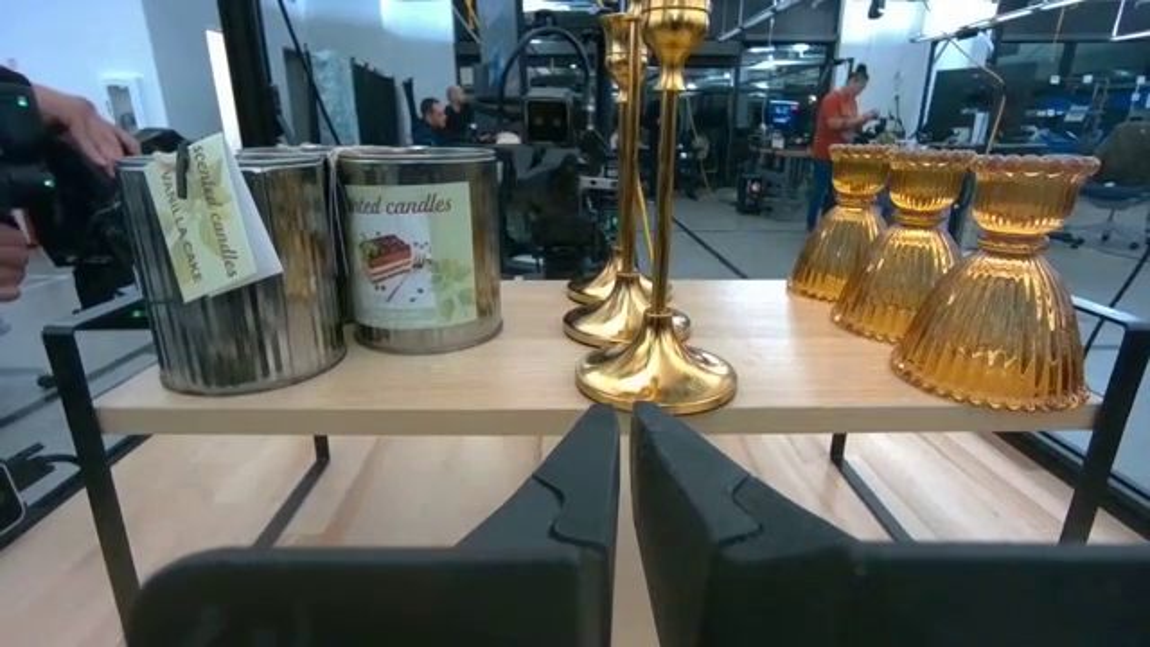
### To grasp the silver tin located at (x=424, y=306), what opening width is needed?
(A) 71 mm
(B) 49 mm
(A) 71 mm

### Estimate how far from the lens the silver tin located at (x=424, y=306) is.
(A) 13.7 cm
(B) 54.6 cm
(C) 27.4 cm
(C) 27.4 cm

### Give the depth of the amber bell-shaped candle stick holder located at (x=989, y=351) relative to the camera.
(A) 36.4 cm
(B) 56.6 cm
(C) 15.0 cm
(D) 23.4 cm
(D) 23.4 cm

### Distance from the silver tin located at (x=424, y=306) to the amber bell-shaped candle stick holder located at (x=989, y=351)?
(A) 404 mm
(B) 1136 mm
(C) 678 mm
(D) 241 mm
(D) 241 mm

